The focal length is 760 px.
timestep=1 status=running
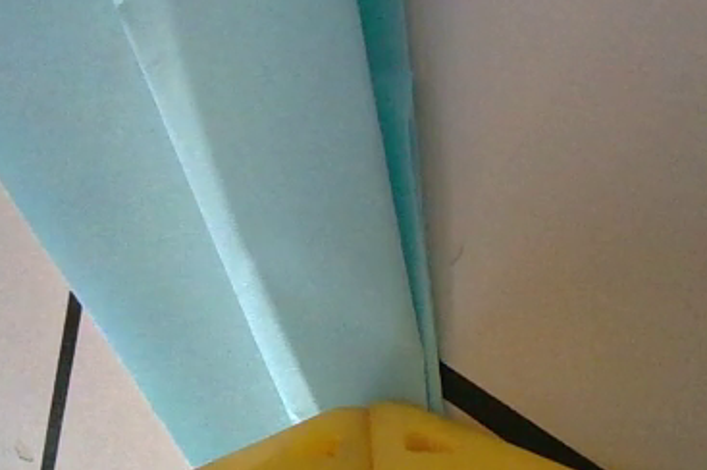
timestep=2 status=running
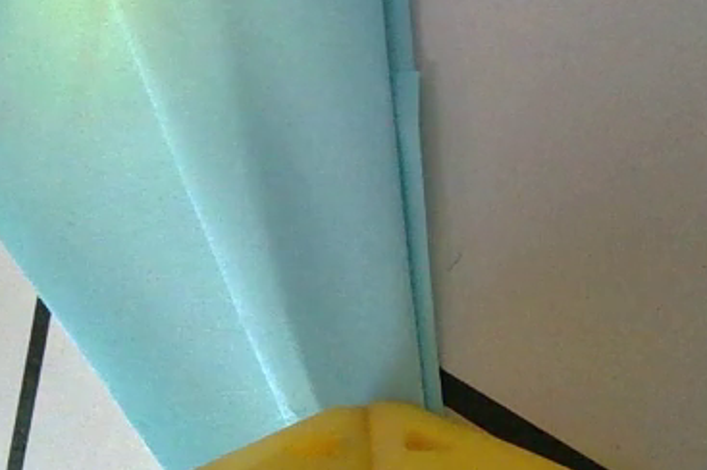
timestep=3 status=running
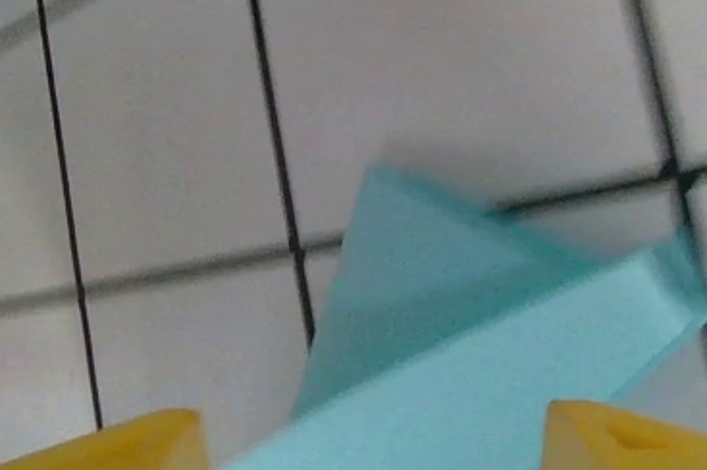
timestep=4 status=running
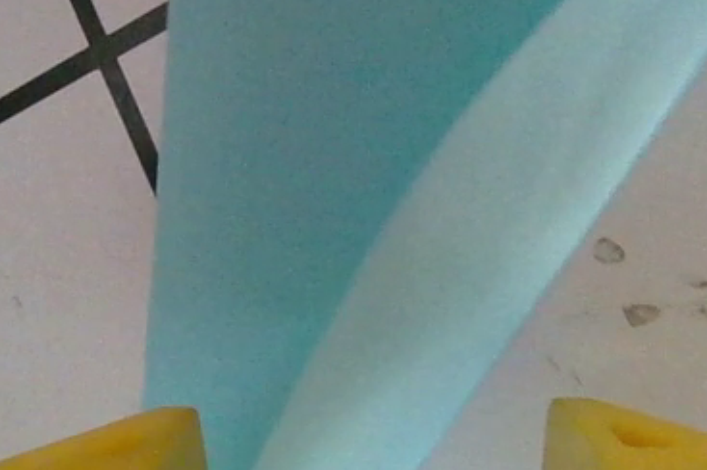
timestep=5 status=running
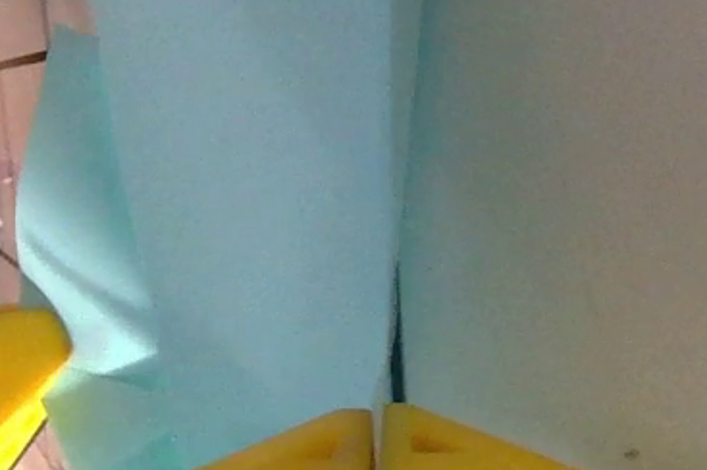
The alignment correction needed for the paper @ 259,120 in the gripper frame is 19mm left and 18mm up.
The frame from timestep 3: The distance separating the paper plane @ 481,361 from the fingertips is 75mm.
